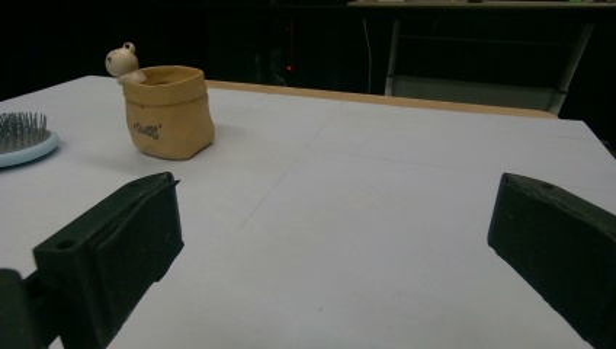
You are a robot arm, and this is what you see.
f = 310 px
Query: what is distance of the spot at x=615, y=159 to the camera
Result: From where the picture was taken, the spot at x=615, y=159 is about 30.3 centimetres away.
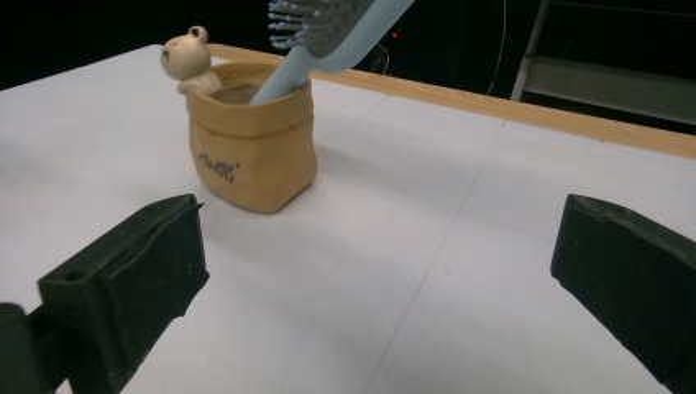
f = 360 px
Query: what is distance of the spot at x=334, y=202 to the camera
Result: From where the picture was taken, the spot at x=334, y=202 is about 24.3 centimetres away.
